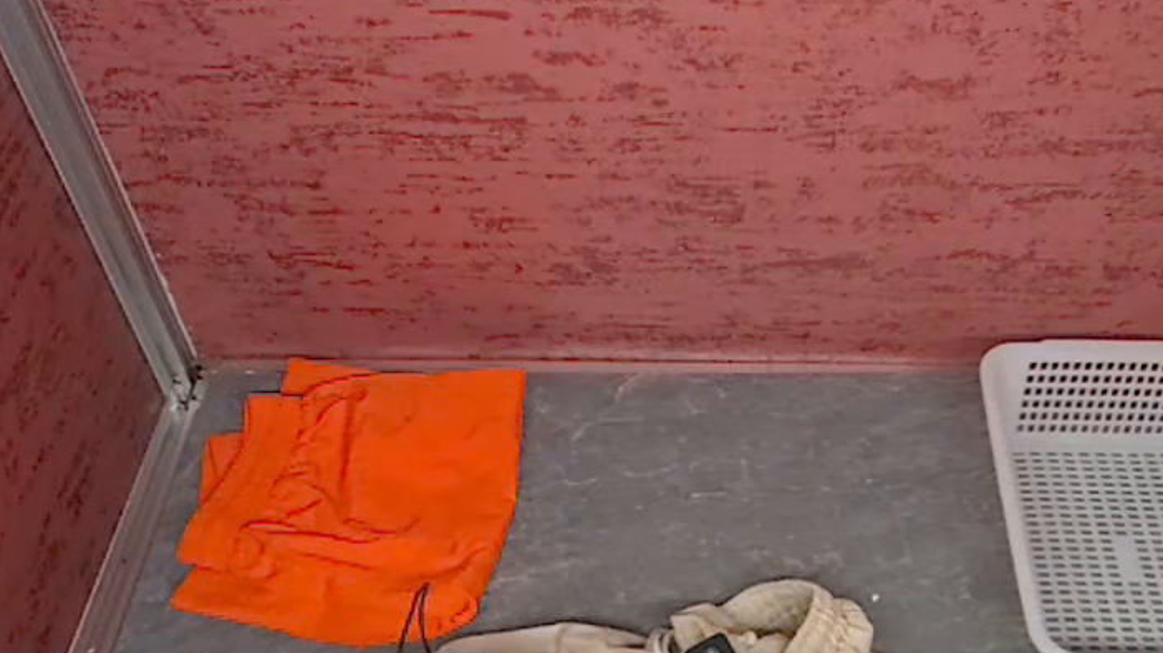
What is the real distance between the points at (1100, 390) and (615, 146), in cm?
50.9
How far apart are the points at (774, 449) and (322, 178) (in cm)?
49.2
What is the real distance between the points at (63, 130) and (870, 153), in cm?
69.7
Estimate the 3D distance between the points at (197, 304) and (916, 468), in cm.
73.8
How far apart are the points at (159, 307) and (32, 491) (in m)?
0.250
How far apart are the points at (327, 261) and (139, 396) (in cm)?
25.1
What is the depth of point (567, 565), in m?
1.083
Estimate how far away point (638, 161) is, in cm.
107.4
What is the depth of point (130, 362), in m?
1.208
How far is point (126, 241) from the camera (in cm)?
112.3
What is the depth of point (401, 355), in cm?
127.1
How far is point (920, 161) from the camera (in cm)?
107.6
